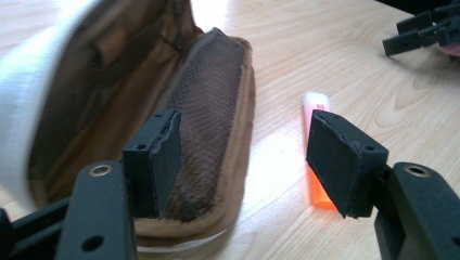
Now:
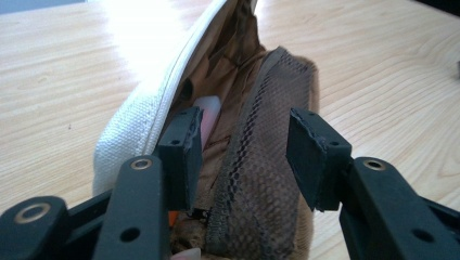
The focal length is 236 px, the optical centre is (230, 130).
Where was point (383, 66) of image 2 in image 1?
[320, 47]
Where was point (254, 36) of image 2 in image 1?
[189, 18]
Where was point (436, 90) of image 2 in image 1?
[365, 66]
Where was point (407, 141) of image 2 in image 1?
[337, 111]
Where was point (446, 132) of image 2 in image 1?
[371, 101]
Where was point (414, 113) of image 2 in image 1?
[346, 86]
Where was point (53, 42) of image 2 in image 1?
out of view
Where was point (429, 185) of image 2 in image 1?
hidden
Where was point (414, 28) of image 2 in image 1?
[350, 14]
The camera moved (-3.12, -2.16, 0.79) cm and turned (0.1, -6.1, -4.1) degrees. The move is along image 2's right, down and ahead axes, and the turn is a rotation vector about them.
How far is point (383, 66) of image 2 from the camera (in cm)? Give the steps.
Match in image 1: (320, 47)
Lens distortion: small
Without the rotation = (320, 47) rotated by (-0.1, 6.1, 4.1) degrees = (356, 51)
Disparity in x = 356 - 383 = -27 px
Pixels from centre = 356 - 230 = 126 px
Depth = (focal length * move right - pixels from centre * move ahead) / disparity = (236 * (-3.12) - 126 * 0.79) / (-27) = (-736.32 - 99.54) / (-27) = -835.86 / (-27) = 31.0 cm
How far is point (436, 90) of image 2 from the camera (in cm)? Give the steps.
Match in image 1: (365, 66)
Lens distortion: small
Without the rotation = (365, 66) rotated by (-0.1, 6.1, 4.1) degrees = (405, 73)
Disparity in x = 405 - 436 = -31 px
Pixels from centre = 405 - 230 = 175 px
Depth = (focal length * move right - pixels from centre * move ahead) / disparity = (236 * (-3.12) - 175 * 0.79) / (-31) = (-736.32 - 138.25) / (-31) = -874.57 / (-31) = 28.2 cm
